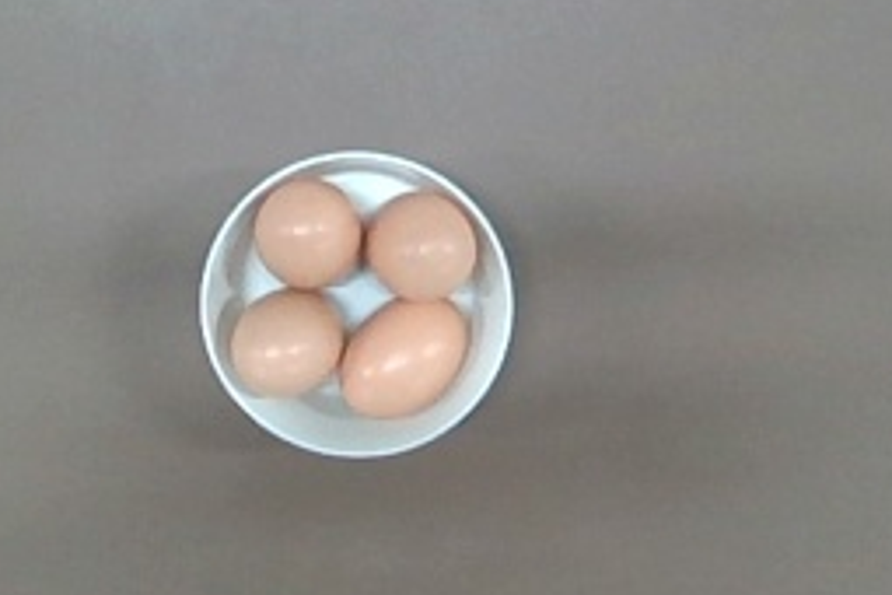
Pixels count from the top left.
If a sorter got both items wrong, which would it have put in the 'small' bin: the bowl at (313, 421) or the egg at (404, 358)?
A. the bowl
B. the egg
A
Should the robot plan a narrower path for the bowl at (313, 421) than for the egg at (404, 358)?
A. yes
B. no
B
